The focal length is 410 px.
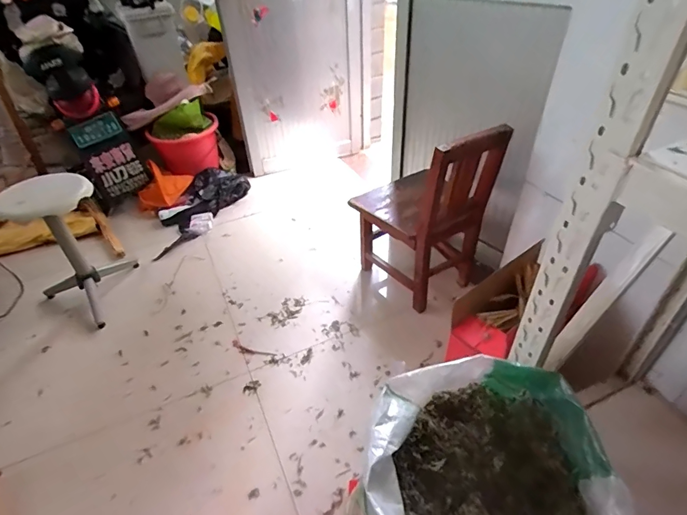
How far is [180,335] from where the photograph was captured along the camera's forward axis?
4.365 feet

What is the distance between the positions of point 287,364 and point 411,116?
38.47 inches

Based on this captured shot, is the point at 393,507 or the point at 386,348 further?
the point at 386,348

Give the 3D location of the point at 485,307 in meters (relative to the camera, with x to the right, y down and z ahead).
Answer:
(0.329, 0.117, 0.974)

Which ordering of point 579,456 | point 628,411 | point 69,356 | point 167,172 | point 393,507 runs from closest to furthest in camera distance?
point 393,507
point 579,456
point 628,411
point 69,356
point 167,172

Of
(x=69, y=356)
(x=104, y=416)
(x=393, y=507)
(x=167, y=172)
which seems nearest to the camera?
(x=393, y=507)

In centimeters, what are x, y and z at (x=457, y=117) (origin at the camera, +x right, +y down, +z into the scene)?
(39.1, -48.2, 143.3)

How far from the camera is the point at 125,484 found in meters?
0.98

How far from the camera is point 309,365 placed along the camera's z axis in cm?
122.9

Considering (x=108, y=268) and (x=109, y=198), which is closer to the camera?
(x=108, y=268)

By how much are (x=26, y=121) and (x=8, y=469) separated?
1.79m

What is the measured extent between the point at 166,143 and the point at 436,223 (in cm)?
128.7

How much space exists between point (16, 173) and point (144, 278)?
1.38 metres

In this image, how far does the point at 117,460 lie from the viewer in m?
1.02

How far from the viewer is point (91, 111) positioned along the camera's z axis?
1.66 metres

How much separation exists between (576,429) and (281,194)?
160.1 centimetres

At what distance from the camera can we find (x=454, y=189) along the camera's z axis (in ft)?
3.63

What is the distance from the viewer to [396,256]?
7.097 feet

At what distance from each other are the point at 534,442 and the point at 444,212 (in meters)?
0.70

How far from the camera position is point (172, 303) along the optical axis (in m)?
1.40

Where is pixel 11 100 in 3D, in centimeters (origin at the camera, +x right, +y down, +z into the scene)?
(-163.0, -76.7, 192.6)

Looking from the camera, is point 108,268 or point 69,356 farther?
point 108,268

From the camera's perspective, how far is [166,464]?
3.343ft
